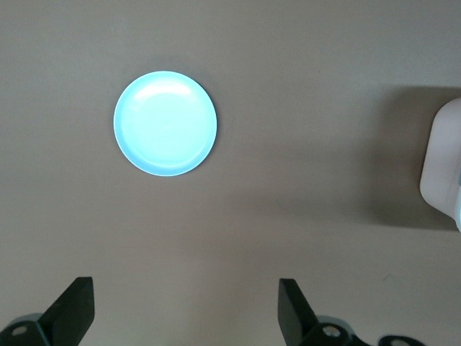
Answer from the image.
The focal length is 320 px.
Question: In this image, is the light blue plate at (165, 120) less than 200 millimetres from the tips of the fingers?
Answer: no

